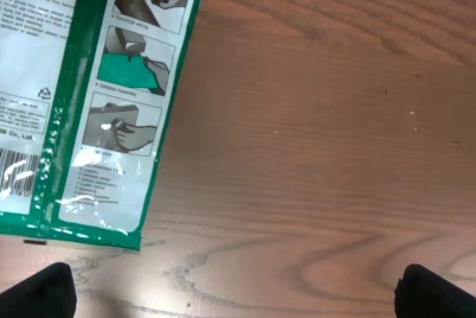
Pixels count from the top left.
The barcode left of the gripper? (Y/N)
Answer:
Y
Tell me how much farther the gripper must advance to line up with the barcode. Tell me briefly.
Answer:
Estimated 16.2 cm.
